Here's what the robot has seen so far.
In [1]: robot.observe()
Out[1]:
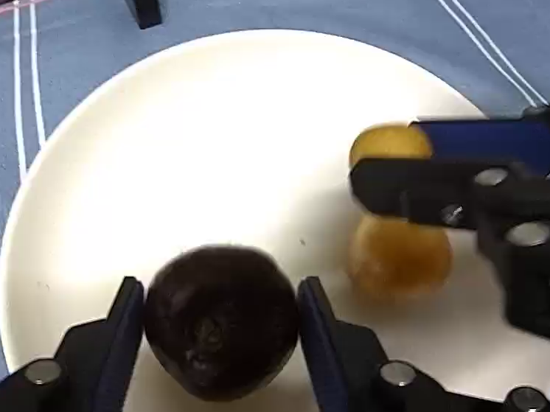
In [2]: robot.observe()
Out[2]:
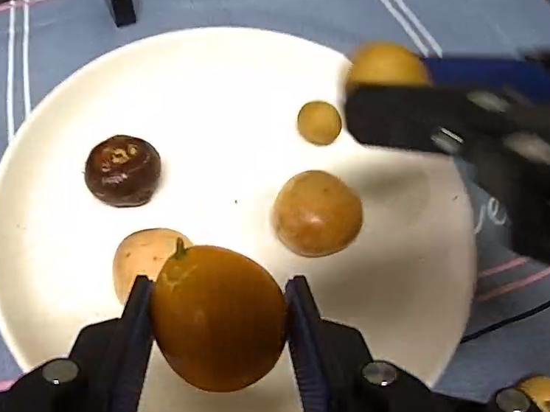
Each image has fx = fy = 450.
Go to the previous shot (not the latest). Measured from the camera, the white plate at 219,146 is 0.228 m away.
